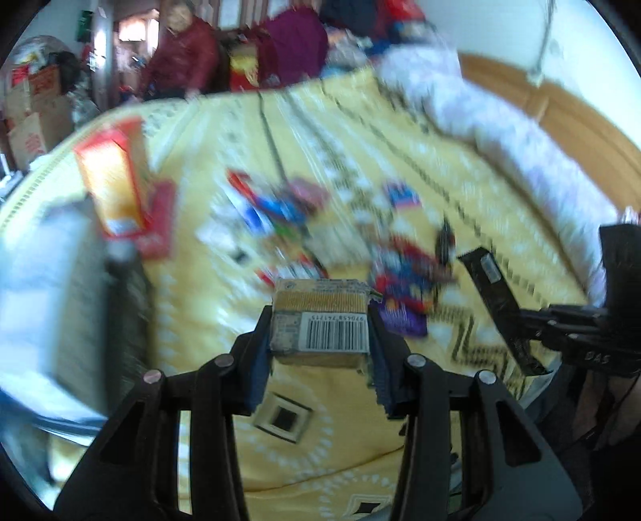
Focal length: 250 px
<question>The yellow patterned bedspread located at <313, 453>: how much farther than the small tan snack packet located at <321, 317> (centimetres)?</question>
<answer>4.8 cm</answer>
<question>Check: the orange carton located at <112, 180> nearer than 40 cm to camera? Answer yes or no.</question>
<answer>yes</answer>
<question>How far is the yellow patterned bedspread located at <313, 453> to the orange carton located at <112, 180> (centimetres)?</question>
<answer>34.6 cm</answer>
